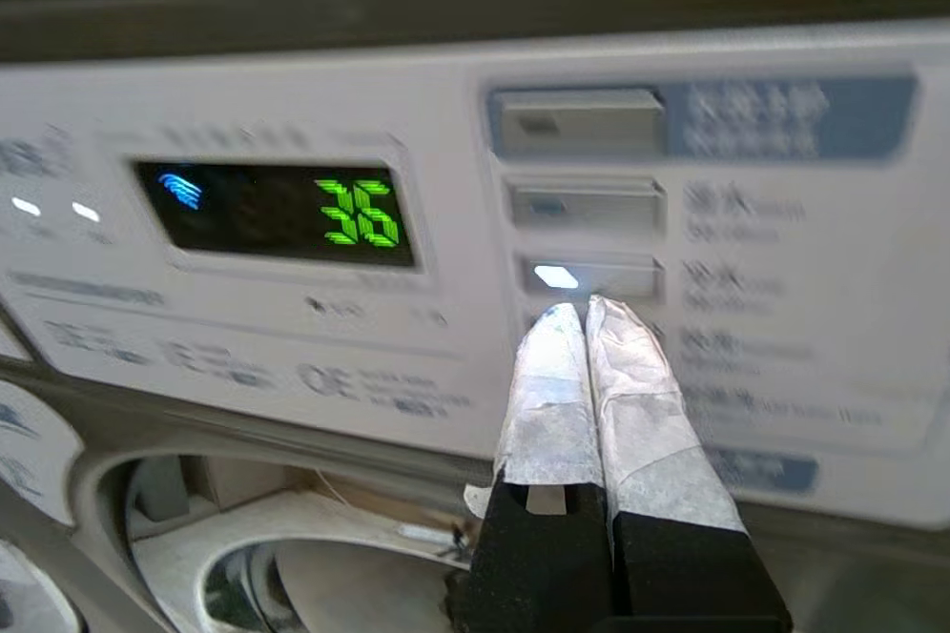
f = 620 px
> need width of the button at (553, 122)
1.1 cm
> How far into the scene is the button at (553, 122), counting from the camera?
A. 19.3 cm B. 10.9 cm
B.
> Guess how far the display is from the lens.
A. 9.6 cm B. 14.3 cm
B.
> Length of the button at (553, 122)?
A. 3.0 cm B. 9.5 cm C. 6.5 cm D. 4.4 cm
A.
